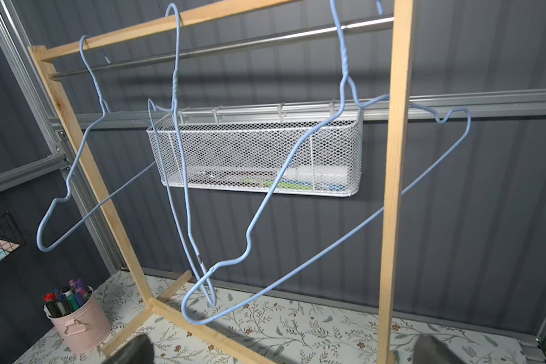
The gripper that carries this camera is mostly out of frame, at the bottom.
1. How far forward until the jaws are level with the wooden rack at (396,171)?
roughly 15.1 cm
2. Is the wooden rack at (396,171) right of the gripper or left of it?
right
3. vertical offset of the wooden rack at (396,171) from the tool axis in the gripper frame?
up: 0.6 cm
